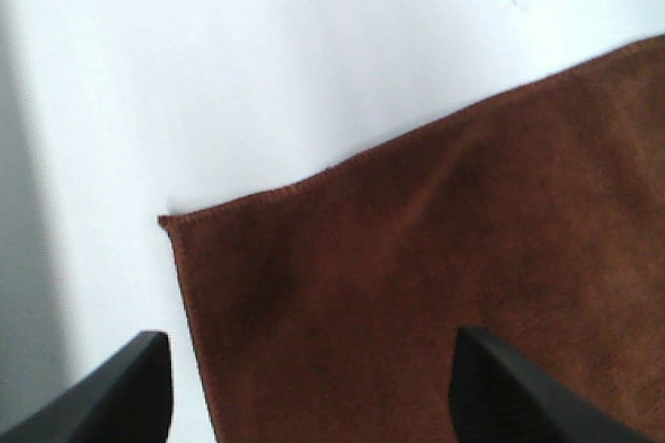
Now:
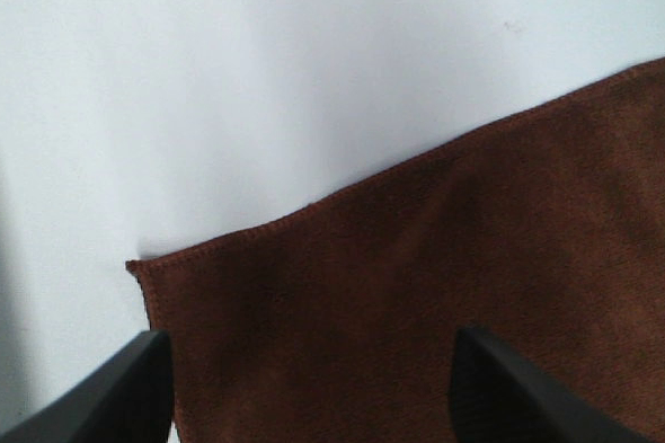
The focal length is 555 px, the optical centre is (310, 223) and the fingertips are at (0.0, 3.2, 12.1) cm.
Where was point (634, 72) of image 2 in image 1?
[632, 48]
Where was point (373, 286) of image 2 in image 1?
[385, 245]
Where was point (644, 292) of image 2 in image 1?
[637, 255]
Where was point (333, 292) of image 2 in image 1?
[347, 250]
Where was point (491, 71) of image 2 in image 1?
[499, 45]
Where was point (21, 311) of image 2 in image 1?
[60, 263]
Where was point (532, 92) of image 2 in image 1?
[538, 65]
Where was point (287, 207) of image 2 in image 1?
[306, 170]
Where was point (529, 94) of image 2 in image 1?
[534, 66]
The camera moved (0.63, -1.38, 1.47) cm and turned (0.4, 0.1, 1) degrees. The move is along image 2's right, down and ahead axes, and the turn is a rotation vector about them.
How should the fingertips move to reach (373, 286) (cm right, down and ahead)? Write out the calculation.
Match in image 1: (385, 245)
Lens distortion: small
With the camera's turn undone = (385, 245) rotated by (-0.4, -0.1, -1) degrees = (384, 248)
Parallax in y = 248 - 286 = -38 px
Pixels from centre = 248 - 223 = 25 px
Depth = (focal length * move down - pixels from centre * move ahead) / parallax = (555 * (-1.38) - 25 * 1.47) / (-38) = (-765.9 - 36.75) / (-38) = -802.65 / (-38) = 21.1 cm
Right of the camera = (x - centre x) * depth / focal length = (373 - 310) * 21.1 / 555 = 2.4 cm
Down from the camera = (y - centre y) * depth / focal length = (286 - 223) * 21.1 / 555 = 2.4 cm
From the fingertips = (right, down, depth) - fingertips = (2.4, 2.4, 21.1) - (0.0, 3.2, 12.1) = (2.4, -0.8, 9.0) cm
Between the fingers? no
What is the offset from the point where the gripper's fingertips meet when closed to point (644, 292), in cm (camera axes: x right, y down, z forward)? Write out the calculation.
Match in image 1: (637, 255)
Lens distortion: small
With the camera's turn undone = (637, 255) rotated by (-0.4, -0.1, -1) degrees = (636, 253)
Parallax in y = 253 - 292 = -39 px
Pixels from centre = 253 - 223 = 30 px
Depth = (focal length * move down - pixels from centre * move ahead) / parallax = (555 * (-1.38) - 30 * 1.47) / (-39) = (-765.9 - 44.1) / (-39) = -810 / (-39) = 20.8 cm
Right of the camera = (x - centre x) * depth / focal length = (644 - 310) * 20.8 / 555 = 12.5 cm
Down from the camera = (y - centre y) * depth / focal length = (292 - 223) * 20.8 / 555 = 2.6 cm
From the fingertips = (right, down, depth) - fingertips = (12.5, 2.6, 20.8) - (0.0, 3.2, 12.1) = (12.5, -0.6, 8.7) cm
Between the fingers? no
